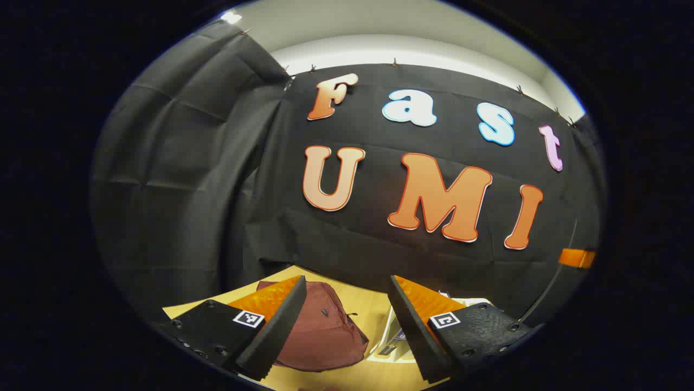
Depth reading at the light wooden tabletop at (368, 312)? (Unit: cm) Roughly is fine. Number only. 53
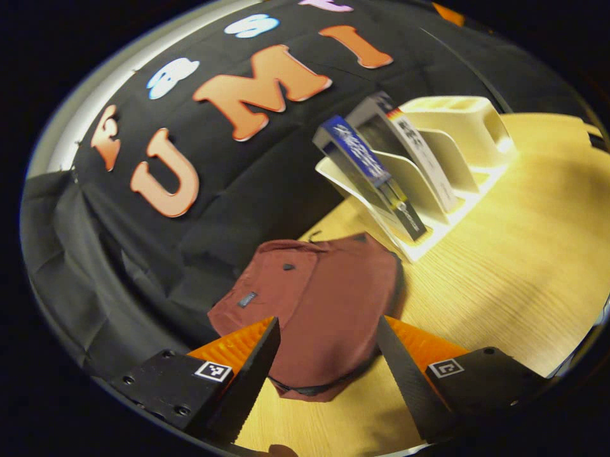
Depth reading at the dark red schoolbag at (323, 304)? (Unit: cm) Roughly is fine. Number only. 26
